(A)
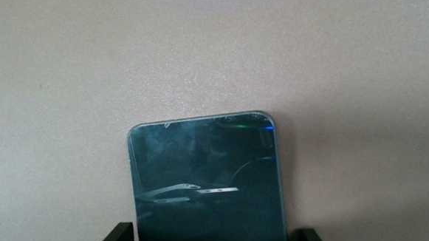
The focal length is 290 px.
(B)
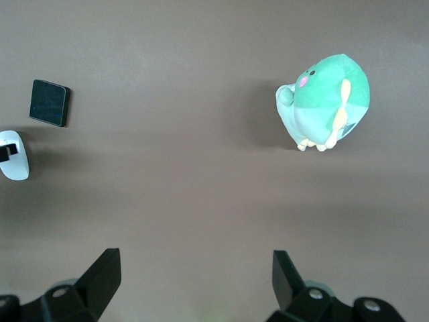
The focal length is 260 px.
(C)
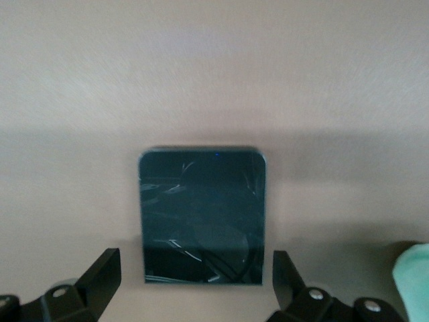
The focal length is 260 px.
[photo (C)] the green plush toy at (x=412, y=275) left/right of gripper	right
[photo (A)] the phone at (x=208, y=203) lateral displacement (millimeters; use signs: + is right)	-3
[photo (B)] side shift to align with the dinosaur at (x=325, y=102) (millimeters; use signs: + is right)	159
